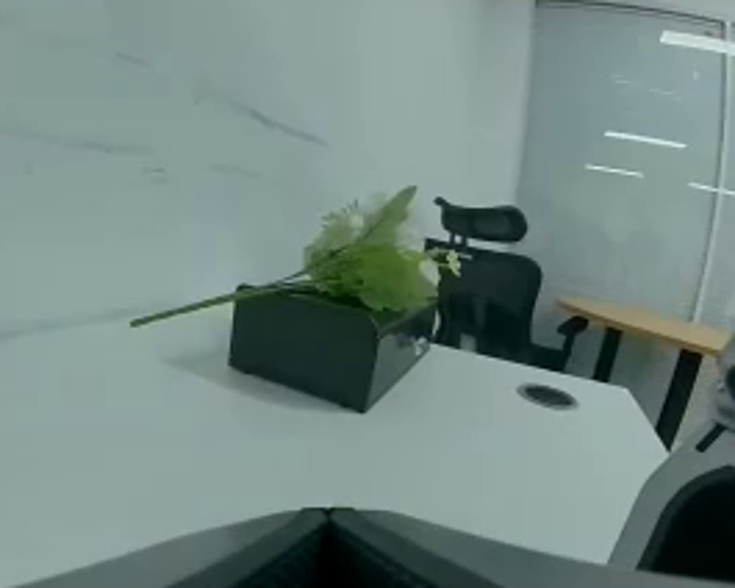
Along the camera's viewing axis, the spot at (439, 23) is 145.3 centimetres out.
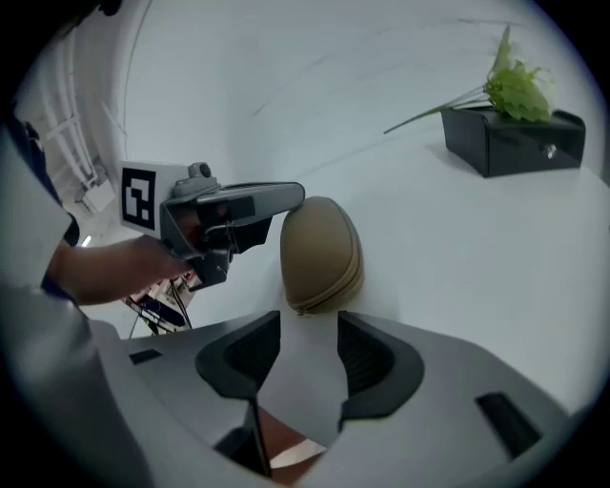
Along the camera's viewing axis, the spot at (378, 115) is 31.5 centimetres out.
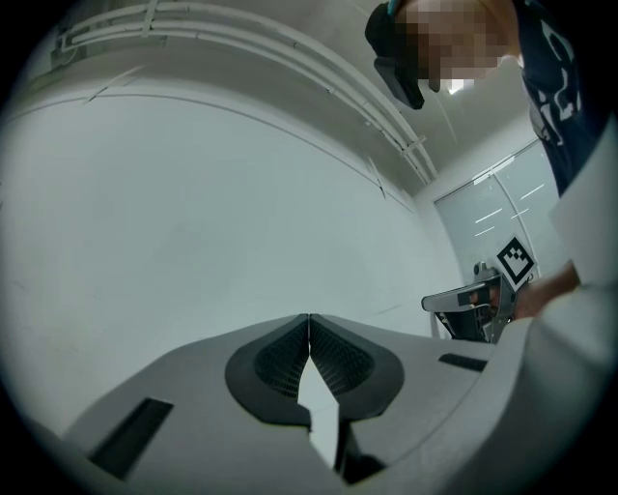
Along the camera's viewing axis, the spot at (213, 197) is 41.0 centimetres out.
